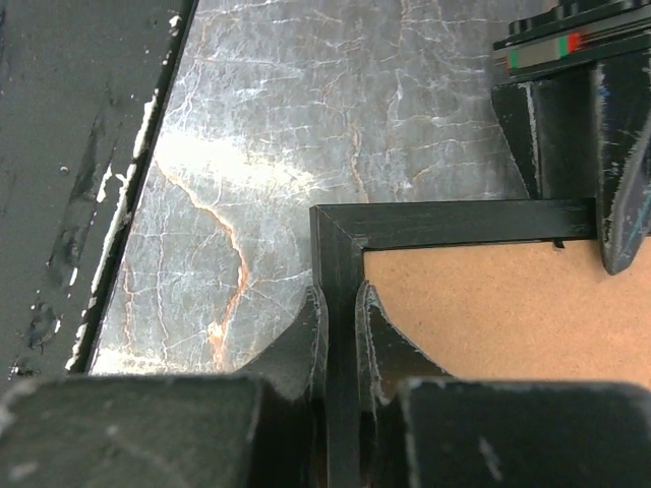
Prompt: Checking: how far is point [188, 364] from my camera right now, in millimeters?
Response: Approximately 182 mm.

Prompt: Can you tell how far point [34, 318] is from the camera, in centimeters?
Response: Around 17.4 cm.

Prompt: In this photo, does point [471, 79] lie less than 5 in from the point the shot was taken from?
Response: no

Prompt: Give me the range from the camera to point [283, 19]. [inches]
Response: That's 7.8 in.

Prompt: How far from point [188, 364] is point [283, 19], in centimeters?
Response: Approximately 15.6 cm.

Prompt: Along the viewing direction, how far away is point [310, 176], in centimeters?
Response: 19.5 cm or so.

